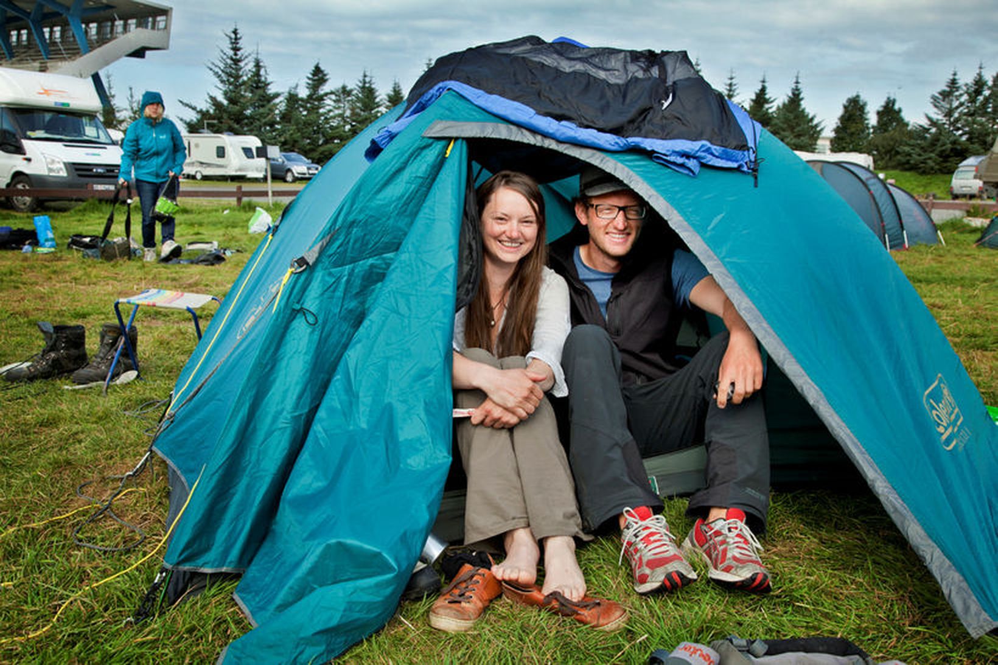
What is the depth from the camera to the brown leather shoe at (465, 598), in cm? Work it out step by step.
Edge pixels: (490, 570), (438, 630)
Real size parallel to the image plane ≈ 22.9 cm
Apparent size = √((490 − 438)² + (630 − 570)²) = 79 px
Focal length ≈ 750 px
Depth = focal length × real size / apparent size = 750 × 22.9 / 79 = 217.4 cm
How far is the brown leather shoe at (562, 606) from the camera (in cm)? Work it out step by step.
Edge pixels: (503, 594), (627, 619)
Real size parallel to the image plane ≈ 35.7 cm
Apparent size = √((627 − 503)² + (619 − 594)²) = 126 px
Depth = focal length × real size / apparent size = 750 × 35.7 / 126 = 212.5 cm
